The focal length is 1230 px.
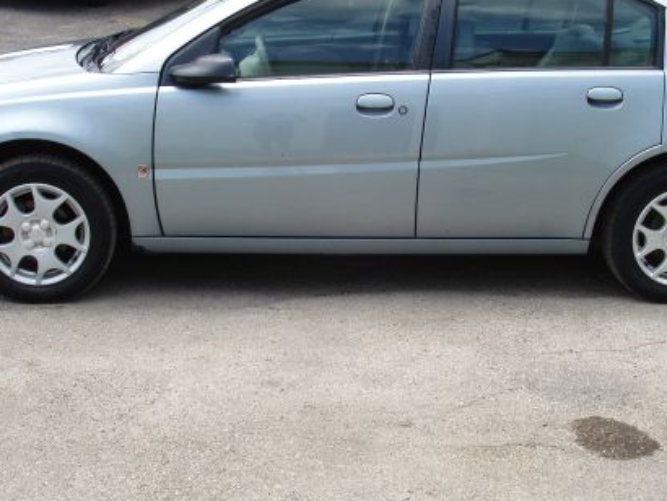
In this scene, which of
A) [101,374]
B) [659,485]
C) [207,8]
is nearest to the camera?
[659,485]

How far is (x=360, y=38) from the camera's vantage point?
5.56 m

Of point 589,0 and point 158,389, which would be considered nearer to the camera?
point 158,389

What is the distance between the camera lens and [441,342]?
5223 millimetres

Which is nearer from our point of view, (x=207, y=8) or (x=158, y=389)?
(x=158, y=389)

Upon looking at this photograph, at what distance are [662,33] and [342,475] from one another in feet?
9.02

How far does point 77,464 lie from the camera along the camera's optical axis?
13.5 feet

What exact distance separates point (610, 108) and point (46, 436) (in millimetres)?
2844

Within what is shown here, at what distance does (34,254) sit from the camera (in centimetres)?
549

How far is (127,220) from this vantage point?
18.2 feet

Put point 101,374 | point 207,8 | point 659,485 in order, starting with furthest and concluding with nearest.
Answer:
point 207,8 > point 101,374 > point 659,485

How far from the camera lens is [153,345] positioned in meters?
5.12

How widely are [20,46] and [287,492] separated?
9141 millimetres

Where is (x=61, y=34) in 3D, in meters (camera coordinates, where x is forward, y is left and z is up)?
(12.92, 2.85, 2.25)

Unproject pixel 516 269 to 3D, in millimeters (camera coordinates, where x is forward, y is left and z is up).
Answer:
(6252, -929, -95)

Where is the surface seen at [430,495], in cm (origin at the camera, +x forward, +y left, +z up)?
(395, -31, -78)

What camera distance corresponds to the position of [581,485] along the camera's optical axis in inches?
159

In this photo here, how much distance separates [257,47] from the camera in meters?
5.53

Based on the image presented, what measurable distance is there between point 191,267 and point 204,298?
0.48 m

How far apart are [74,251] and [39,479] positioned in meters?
1.70

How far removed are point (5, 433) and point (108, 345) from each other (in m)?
0.85

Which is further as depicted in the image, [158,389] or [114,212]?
[114,212]

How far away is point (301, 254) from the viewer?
6047 millimetres
